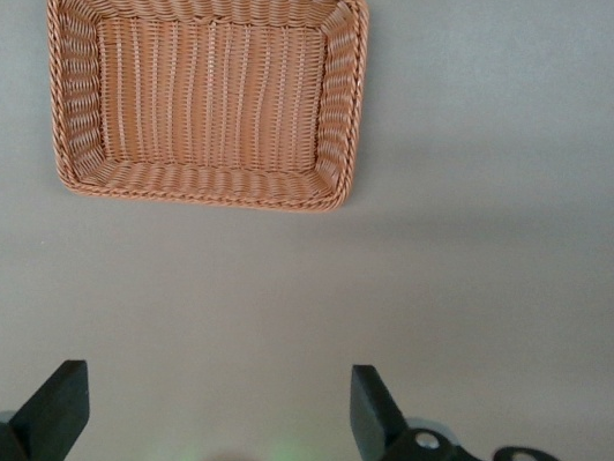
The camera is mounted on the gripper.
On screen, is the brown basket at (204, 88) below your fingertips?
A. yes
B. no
B.
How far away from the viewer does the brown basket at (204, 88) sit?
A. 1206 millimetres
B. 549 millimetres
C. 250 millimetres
B.
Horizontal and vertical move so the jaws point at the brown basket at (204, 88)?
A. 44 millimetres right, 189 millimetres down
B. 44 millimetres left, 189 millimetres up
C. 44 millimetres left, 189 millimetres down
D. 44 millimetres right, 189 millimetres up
B.
